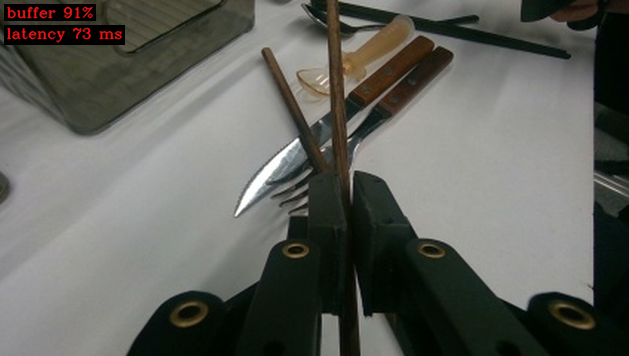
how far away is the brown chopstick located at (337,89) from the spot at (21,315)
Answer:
About 0.149 m.
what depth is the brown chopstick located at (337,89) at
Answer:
0.126 m or so.
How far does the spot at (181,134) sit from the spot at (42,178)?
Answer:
Best guess: 0.067 m.
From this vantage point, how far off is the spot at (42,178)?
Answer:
Around 0.154 m.
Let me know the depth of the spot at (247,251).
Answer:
I'd estimate 0.149 m.
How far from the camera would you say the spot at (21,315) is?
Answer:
It's 0.122 m away.
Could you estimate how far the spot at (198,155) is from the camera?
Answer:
Roughly 0.174 m.
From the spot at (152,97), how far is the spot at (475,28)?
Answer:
Best guess: 0.282 m.
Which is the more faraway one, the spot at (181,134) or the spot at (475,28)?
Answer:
The spot at (475,28) sits farther back.
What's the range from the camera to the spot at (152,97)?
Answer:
Approximately 0.192 m.
